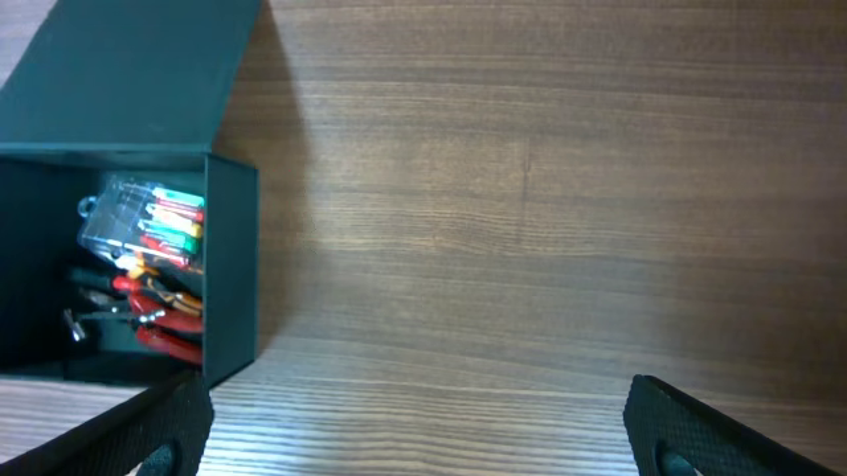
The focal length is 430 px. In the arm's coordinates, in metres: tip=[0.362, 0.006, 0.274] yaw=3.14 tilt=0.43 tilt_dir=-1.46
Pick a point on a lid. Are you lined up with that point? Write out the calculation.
Lid: at (119, 83)
Spot straight below the gripper: (437, 275)
Offset right in the picture ≈ -0.259 m
Offset up in the picture ≈ 0.158 m
Picture right, in the arm's axes = (cos(yaw), sin(yaw)) = (cos(3.14), sin(3.14)) = (-1.000, 0.002)
Picture up, in the arm's axes = (-sin(yaw), cos(yaw)) = (-0.002, -1.000)
Move = offset right * picture right + offset up * picture up = -0.259 * (-1.000, 0.002) + 0.158 * (-0.002, -1.000) = (0.259, -0.159) m
Target = tip + move = (0.362, 0.006) + (0.259, -0.159) = (0.621, -0.153) m
Distance to move = sqrt(0.259^2 + (-0.159)^2) = 0.304 m
Lined up (within 0.02 m)? 0.304 >= 0.02, so no
